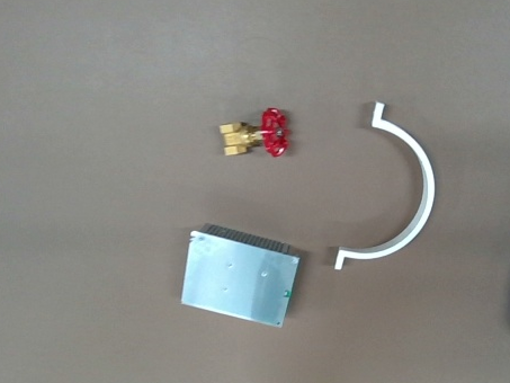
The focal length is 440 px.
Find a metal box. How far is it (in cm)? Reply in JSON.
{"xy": [240, 274], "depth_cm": 52.5}
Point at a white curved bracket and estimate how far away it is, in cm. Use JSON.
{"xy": [408, 234], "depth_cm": 51.5}
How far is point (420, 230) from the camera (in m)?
0.513
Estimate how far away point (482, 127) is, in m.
0.491
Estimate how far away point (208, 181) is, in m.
0.526
